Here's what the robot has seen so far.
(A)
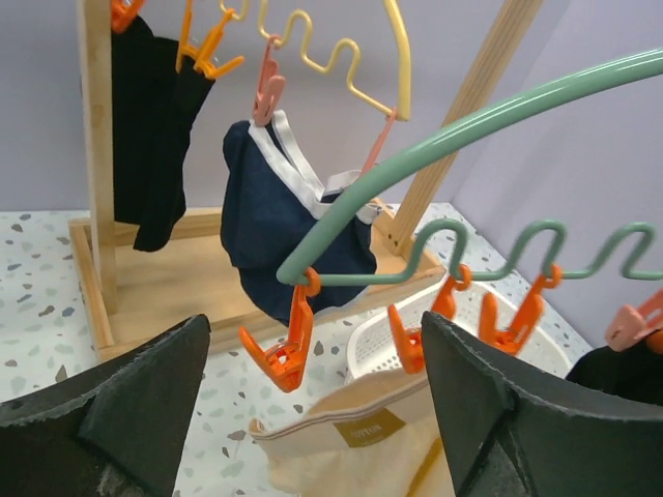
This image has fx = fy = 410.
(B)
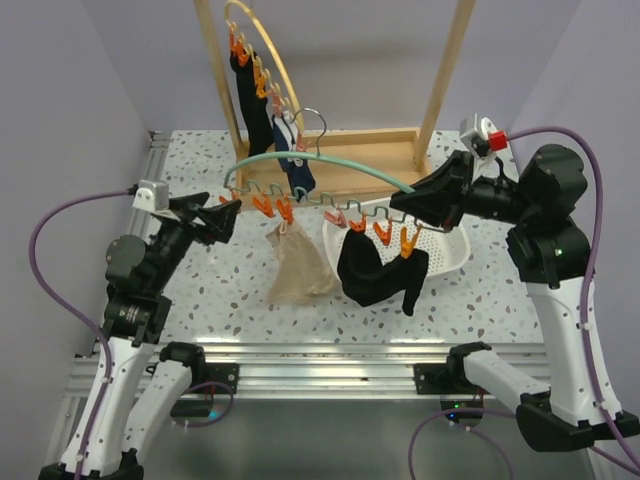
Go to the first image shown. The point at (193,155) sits 662 millimeters from the camera.
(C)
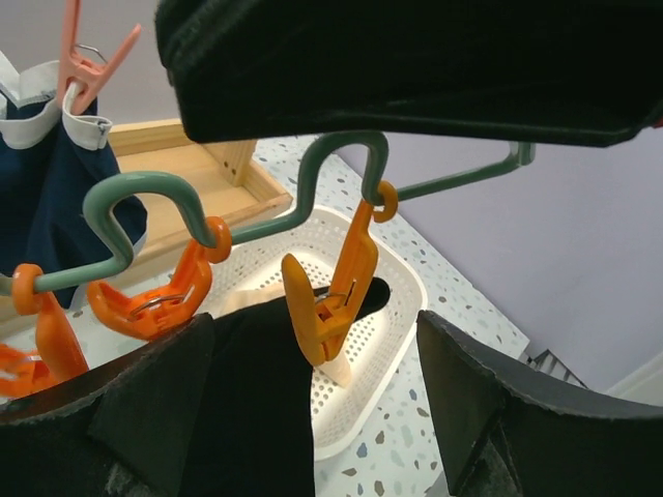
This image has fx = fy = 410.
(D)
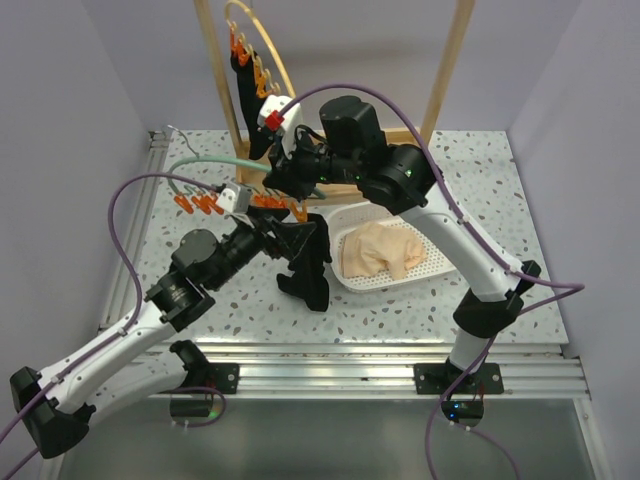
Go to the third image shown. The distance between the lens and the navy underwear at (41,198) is 244 millimeters.
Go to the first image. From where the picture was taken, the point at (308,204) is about 368 millimeters away.
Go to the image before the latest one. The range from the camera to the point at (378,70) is 61 millimeters.
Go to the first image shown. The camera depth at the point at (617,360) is 275 millimeters.
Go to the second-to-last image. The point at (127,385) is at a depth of 85 millimeters.
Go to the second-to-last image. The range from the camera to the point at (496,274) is 780 millimeters.
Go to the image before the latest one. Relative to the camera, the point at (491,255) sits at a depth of 778 millimeters.
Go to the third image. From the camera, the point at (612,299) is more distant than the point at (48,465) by 604 millimeters.
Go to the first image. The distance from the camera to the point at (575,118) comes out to 814 millimeters.
